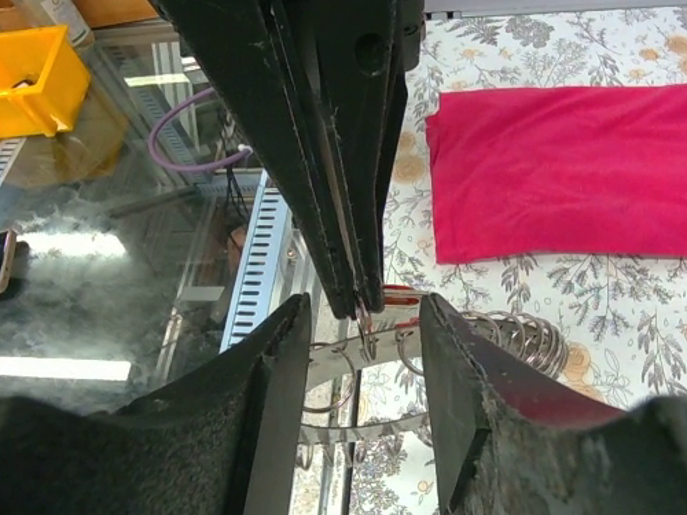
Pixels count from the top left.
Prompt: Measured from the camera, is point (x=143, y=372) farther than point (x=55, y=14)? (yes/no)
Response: No

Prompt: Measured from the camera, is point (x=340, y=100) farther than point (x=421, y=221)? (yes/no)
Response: No

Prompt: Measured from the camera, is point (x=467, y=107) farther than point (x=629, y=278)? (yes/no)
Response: Yes

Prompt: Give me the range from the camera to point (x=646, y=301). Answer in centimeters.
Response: 46.1 centimetres

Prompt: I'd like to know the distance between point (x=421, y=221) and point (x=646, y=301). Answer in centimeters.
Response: 21.8 centimetres

